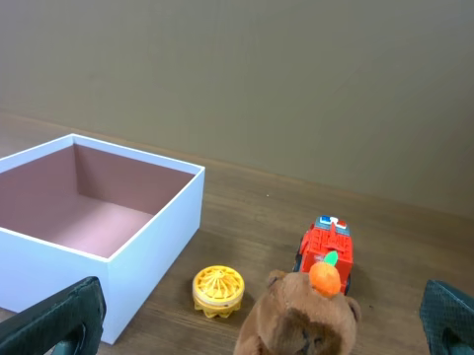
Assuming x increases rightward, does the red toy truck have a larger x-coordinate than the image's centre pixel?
yes

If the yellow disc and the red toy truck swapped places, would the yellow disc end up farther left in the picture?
no

